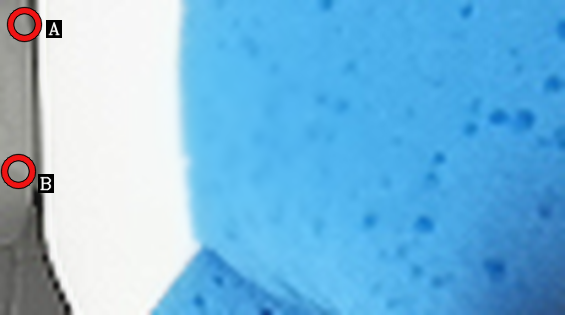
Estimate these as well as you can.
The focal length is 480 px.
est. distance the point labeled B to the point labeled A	6.0 in
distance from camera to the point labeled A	19.9 in
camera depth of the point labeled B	21.0 in
